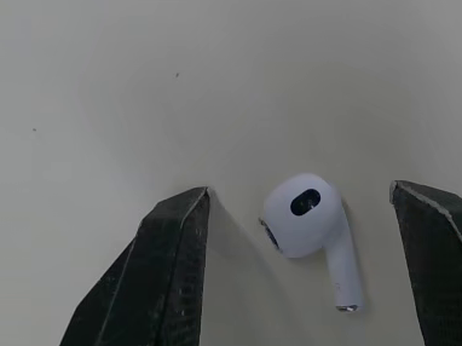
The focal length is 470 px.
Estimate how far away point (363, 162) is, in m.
0.10
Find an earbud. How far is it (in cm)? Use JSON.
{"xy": [305, 218], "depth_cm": 9.9}
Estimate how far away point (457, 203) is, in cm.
8.7
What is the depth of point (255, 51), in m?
0.10
